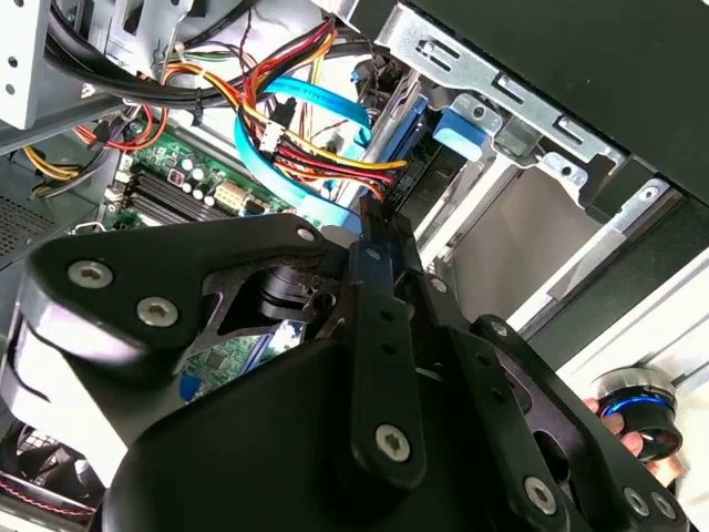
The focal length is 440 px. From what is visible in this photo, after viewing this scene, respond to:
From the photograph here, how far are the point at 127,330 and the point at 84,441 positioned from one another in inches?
0.84

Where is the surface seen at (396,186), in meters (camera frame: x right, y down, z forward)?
(0.016, -0.028, 0.161)

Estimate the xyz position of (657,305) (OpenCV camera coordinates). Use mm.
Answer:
(243, 33, 347)

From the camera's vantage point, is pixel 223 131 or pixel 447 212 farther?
pixel 223 131

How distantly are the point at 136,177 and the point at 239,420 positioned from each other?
0.30 metres

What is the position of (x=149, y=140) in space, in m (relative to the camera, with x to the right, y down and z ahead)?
(-0.138, -0.084, 0.295)

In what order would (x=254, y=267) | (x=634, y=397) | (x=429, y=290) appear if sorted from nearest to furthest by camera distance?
1. (x=254, y=267)
2. (x=429, y=290)
3. (x=634, y=397)

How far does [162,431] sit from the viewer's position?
0.193 feet

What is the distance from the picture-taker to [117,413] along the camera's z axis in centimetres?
6.5

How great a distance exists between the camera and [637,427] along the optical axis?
34.9cm

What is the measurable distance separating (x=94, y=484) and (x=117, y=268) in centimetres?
33.1

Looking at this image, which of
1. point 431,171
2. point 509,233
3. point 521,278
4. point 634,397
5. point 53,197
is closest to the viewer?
point 431,171

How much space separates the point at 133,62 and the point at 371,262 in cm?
21.0

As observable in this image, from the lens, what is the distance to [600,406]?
373 mm

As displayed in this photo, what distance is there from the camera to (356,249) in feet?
0.39

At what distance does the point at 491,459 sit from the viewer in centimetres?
7.1

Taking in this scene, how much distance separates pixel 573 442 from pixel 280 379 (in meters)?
0.07

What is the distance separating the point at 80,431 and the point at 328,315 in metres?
0.06

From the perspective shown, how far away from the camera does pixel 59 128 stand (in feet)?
0.74

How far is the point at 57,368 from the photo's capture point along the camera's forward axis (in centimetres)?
6.8

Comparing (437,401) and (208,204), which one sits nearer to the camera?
(437,401)

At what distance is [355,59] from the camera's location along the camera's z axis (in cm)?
27.4

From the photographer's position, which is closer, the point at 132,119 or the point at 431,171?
the point at 431,171
